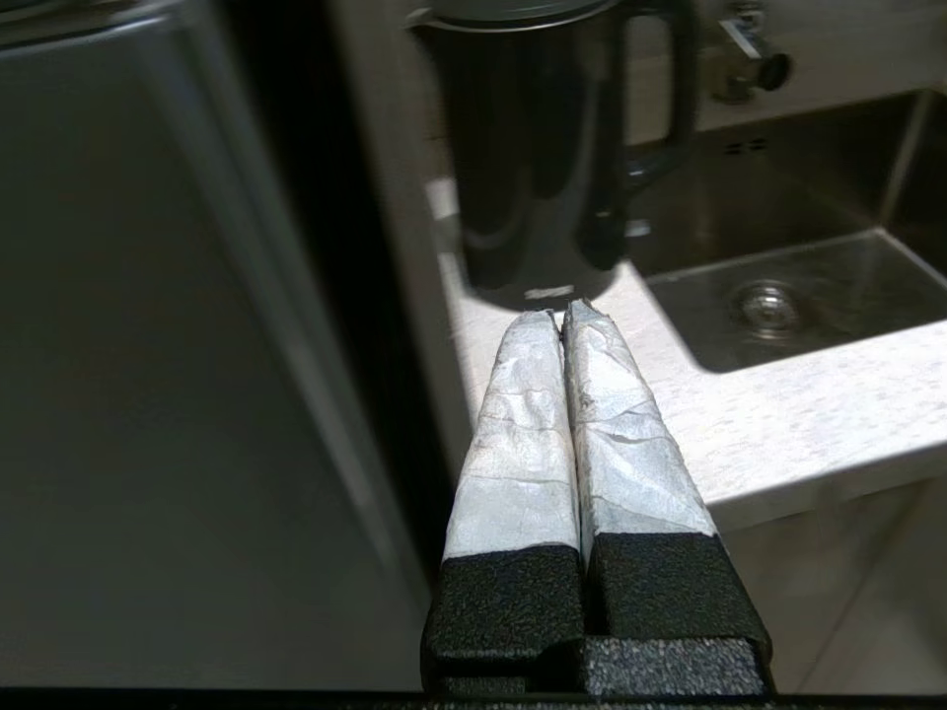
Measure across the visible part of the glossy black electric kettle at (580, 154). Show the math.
Real span ≈ 18.4 cm
Edge pixels: (452, 154), (684, 154)
Span in pixels = 684 - 452 = 232 px
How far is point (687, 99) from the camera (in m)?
0.479
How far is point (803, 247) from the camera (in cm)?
90.3
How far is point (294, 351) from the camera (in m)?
0.159
